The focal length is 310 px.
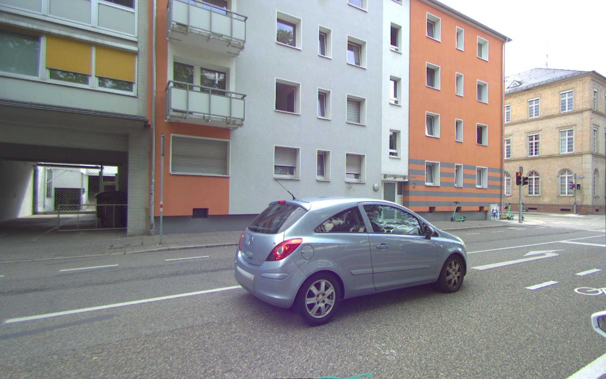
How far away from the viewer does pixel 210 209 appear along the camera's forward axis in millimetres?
11676

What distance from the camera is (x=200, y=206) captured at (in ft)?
38.6

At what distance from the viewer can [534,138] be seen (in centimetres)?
3511

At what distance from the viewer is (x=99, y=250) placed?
822cm

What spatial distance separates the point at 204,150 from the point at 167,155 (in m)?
1.43

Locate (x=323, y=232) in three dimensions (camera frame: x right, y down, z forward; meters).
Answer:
(0.21, 0.47, 3.73)

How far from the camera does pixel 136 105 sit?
10592mm

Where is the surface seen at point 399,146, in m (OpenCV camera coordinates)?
(5.15, -2.38, 16.98)

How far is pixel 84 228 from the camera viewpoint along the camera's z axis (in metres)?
11.3

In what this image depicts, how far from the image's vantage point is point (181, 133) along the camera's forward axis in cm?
1116

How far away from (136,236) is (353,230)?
8.69m

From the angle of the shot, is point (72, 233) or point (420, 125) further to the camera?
point (420, 125)

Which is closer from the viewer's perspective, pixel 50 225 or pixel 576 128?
pixel 50 225

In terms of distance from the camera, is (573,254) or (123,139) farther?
(123,139)

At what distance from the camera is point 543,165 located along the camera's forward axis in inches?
1343

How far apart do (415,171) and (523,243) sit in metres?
8.23

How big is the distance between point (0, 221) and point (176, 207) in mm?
9105

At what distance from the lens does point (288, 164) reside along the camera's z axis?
14032 millimetres

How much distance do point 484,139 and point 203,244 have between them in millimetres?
19841

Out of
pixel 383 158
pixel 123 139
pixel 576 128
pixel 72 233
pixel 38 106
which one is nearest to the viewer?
pixel 38 106

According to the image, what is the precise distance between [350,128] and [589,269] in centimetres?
1055

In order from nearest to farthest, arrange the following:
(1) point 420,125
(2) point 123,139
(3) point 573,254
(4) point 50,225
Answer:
(3) point 573,254 < (2) point 123,139 < (4) point 50,225 < (1) point 420,125

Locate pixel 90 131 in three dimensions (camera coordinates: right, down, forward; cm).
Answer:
(-718, -193, 1039)
